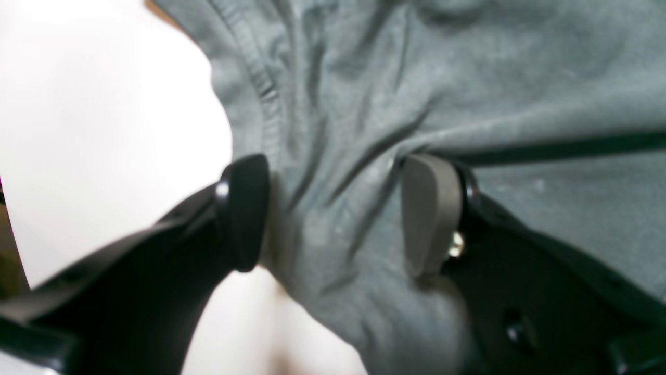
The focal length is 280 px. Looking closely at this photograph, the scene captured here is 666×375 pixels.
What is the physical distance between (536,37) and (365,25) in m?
0.06

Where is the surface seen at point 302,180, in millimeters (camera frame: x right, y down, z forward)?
(-15, -4, 118)

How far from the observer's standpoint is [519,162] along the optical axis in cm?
10.3

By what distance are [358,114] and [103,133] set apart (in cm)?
15.2

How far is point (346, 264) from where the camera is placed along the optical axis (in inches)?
4.64

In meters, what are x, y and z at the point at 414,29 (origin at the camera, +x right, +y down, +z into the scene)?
(0.028, -0.060, 0.105)

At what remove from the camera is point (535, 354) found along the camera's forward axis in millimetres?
62

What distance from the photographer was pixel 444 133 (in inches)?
4.16

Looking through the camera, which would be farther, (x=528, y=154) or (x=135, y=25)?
(x=135, y=25)

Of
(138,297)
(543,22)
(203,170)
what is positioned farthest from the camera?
(203,170)

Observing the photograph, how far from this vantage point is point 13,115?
7.14 inches

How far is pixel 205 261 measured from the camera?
7.8 cm

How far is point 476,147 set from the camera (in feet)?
0.34

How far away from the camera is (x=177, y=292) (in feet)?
0.23

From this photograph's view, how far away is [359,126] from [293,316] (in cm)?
10.0

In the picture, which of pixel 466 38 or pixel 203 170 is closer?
pixel 466 38

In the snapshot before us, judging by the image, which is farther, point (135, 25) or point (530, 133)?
point (135, 25)

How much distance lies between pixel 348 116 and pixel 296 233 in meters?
0.05

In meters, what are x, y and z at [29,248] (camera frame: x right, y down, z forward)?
(-0.212, 0.040, 0.190)

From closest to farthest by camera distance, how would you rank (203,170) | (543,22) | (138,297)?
(138,297) < (543,22) < (203,170)

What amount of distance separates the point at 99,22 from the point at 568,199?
241 mm

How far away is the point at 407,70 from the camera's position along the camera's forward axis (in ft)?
0.35

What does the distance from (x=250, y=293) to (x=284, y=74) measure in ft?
0.36
